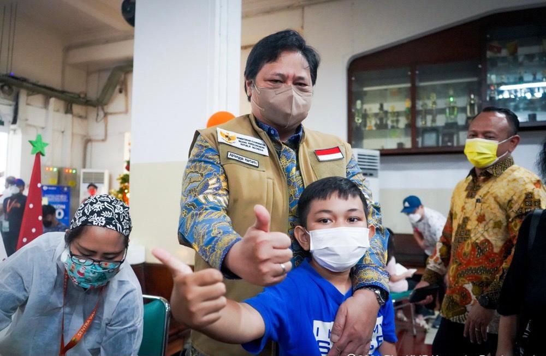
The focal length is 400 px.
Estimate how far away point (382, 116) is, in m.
4.92
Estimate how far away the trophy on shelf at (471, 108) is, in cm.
452.7
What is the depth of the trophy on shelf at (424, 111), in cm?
475.0
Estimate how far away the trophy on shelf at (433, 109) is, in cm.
472.3
